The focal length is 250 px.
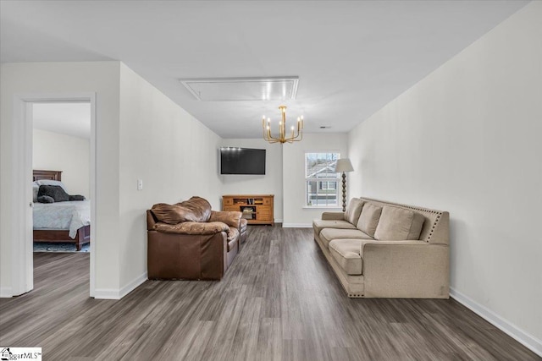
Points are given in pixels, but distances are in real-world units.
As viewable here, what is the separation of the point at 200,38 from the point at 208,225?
2066 millimetres

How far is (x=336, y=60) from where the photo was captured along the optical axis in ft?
8.30

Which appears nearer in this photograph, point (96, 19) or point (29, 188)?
point (96, 19)

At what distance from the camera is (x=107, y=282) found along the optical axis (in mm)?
2588

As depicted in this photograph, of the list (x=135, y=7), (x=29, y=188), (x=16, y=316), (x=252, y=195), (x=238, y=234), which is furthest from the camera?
(x=252, y=195)

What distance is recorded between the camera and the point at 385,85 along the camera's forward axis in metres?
3.20

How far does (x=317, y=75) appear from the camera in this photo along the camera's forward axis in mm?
2879

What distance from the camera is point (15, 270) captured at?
2643 millimetres

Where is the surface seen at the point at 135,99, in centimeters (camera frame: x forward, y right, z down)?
(286, -156, -93)

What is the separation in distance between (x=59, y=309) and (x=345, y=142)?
6091 millimetres

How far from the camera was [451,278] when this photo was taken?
2.57 meters

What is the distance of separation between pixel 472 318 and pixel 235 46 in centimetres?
318

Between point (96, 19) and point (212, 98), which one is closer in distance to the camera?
point (96, 19)

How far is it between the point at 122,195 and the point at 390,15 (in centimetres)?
294

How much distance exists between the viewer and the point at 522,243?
5.94 ft

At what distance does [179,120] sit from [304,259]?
3.02m

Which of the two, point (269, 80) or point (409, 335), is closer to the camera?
point (409, 335)

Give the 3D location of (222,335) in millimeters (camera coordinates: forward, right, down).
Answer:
(1955, -382, 1217)

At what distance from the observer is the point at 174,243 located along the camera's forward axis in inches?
120

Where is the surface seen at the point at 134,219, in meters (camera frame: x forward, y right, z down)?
(2.86, -1.57, 0.45)

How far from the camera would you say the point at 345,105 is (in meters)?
4.04

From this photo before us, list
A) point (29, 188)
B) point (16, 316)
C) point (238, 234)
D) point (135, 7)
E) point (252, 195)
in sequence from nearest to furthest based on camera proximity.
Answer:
1. point (135, 7)
2. point (16, 316)
3. point (29, 188)
4. point (238, 234)
5. point (252, 195)

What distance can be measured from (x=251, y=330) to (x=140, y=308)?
117cm
